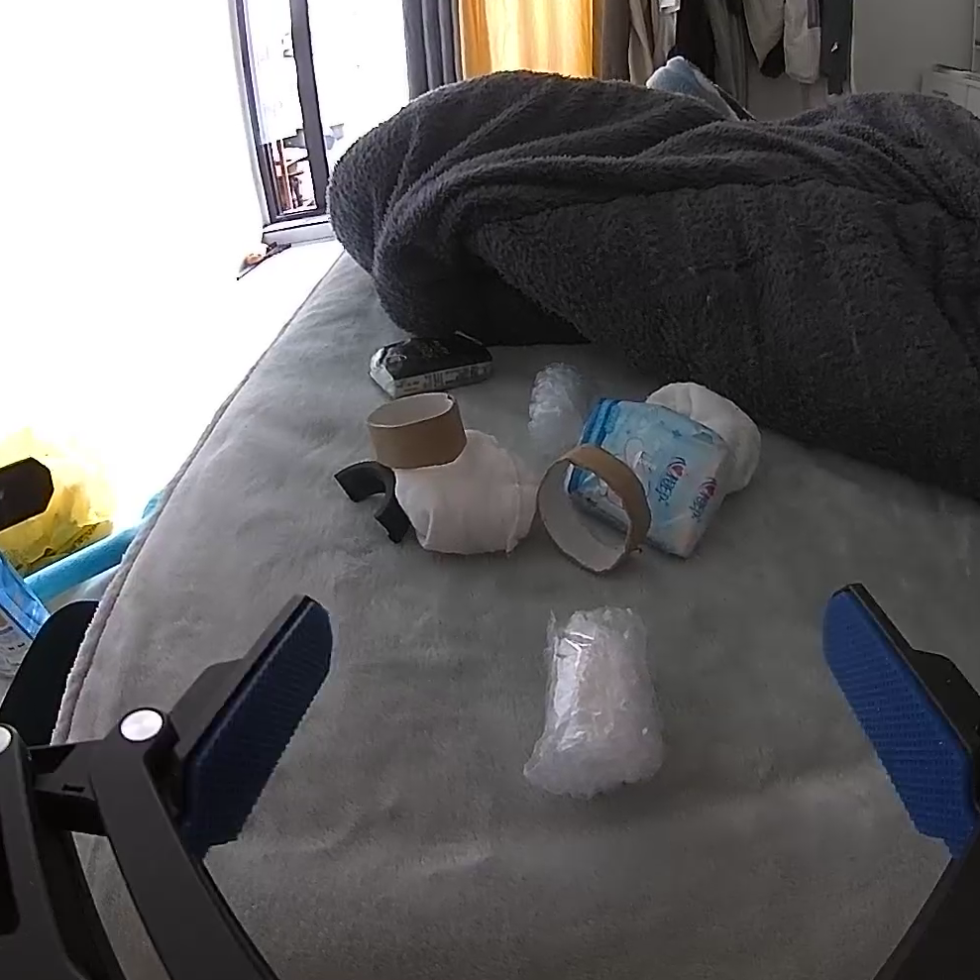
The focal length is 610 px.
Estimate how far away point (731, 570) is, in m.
0.261
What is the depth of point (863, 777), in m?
0.169
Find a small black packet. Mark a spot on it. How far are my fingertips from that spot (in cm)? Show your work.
Where the fingertips would meet: at (580, 587), depth ≈ 12.9 cm
Small black packet: at (430, 361), depth ≈ 39.3 cm
Forward = object depth − fingertip depth = 39.3 − 12.9 = 26.4 cm
Right of the fingertips ≈ -9.6 cm
Down from the fingertips ≈ -7.5 cm
Distance = √(forward² + right² + down²) = √(26.4² + (-9.6)² + (-7.5)²) = 29.1 cm
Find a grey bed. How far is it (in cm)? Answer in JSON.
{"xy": [417, 820], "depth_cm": 16.4}
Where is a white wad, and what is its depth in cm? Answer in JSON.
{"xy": [468, 504], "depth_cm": 25.5}
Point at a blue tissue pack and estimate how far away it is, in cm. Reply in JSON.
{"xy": [652, 473], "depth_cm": 27.4}
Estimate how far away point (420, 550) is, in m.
0.269
